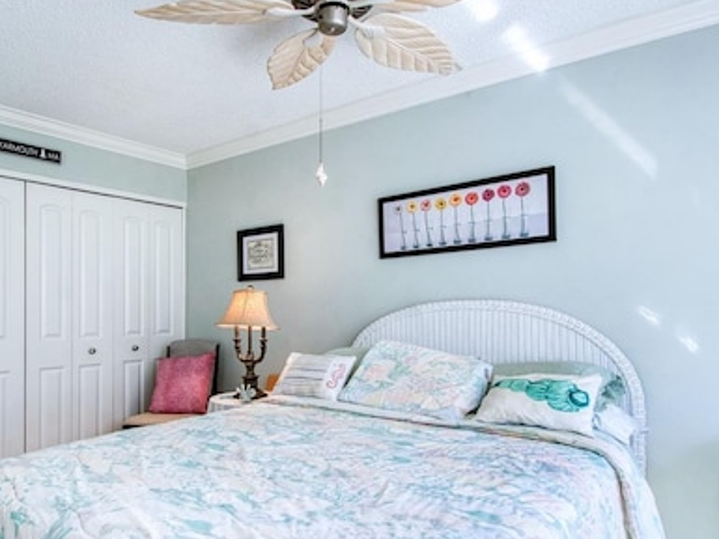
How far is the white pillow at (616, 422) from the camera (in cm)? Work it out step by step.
Edges: (594, 411), (637, 434)
Physical size ≈ 19.1 cm
Size in pixels = √((637 - 594)² + (434 - 411)²) = 49 px
Focal length ≈ 550 px
Distance = focal length × physical size / size in pixels = 550 × 19.1 / 49 = 214.4 cm
